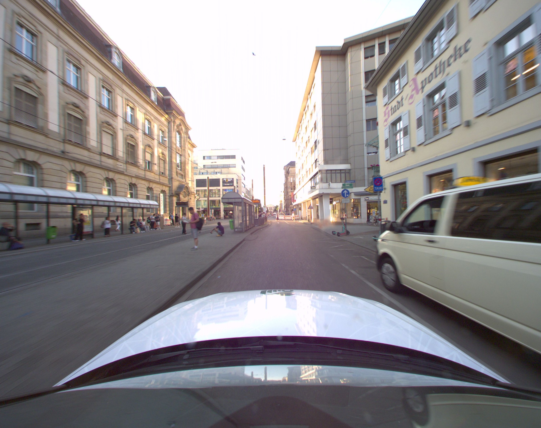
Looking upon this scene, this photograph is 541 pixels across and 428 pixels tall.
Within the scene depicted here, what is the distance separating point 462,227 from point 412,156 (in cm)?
965

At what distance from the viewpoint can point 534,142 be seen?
559 centimetres

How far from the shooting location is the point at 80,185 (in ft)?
59.6

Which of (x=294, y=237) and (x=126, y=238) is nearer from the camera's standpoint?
(x=294, y=237)

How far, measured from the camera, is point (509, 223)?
2.11m

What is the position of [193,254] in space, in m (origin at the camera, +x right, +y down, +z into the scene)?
(-2.77, 1.41, 6.97)

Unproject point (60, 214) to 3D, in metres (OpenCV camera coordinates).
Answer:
(-16.77, 0.11, 15.88)

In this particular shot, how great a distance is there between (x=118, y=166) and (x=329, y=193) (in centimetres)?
2579

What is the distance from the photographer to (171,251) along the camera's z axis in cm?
759

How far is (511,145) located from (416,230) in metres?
6.01

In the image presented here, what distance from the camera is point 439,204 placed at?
297 cm

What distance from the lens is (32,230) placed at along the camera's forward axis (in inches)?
550

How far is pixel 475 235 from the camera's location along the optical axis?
2.34m

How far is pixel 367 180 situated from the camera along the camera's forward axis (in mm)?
26509

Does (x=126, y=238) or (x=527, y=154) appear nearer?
(x=527, y=154)

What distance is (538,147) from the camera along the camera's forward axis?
18.0ft

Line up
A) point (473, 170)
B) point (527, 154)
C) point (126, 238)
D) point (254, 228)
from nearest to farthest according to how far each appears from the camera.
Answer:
point (527, 154)
point (473, 170)
point (126, 238)
point (254, 228)

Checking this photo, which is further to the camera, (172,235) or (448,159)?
(172,235)

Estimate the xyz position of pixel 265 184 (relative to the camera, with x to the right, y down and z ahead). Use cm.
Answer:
(-204, -641, 4698)

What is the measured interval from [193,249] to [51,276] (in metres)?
3.69

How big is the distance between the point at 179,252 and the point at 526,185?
315 inches

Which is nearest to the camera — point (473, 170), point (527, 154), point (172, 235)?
point (527, 154)

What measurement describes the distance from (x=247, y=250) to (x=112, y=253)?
5.35m
